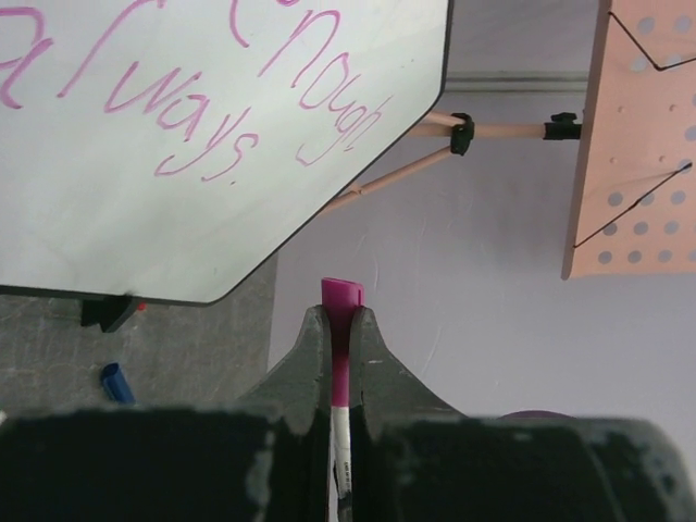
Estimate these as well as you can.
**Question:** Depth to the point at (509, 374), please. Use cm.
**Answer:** The z-distance from the camera to the point at (509, 374) is 72.7 cm.

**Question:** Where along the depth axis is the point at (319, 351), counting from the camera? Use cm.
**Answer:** The photo places the point at (319, 351) at a depth of 10.8 cm.

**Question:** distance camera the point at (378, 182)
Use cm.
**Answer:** Along the camera's viewing axis, the point at (378, 182) is 70.9 cm out.

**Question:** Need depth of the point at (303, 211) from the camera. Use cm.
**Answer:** The camera is separated from the point at (303, 211) by 42.8 cm.

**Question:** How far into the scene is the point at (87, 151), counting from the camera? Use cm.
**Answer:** The camera is separated from the point at (87, 151) by 18.7 cm.

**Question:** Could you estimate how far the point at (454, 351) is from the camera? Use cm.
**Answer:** The distance between the lens and the point at (454, 351) is 74.4 cm.

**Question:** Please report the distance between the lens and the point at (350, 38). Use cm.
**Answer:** Along the camera's viewing axis, the point at (350, 38) is 25.9 cm out.

